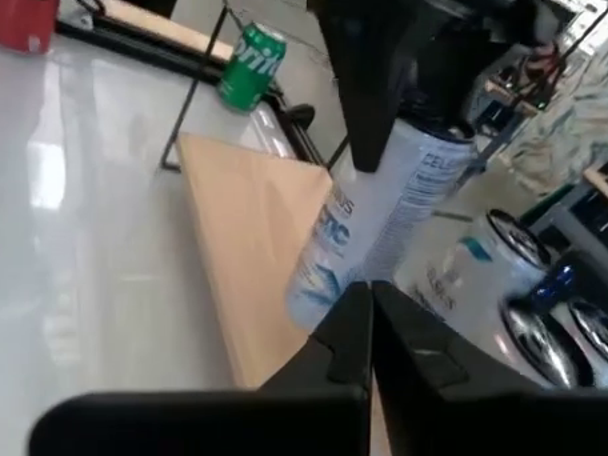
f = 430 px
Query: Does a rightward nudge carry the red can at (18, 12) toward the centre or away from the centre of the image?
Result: Toward the centre
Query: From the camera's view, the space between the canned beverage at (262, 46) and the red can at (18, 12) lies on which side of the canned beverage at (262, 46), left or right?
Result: Left
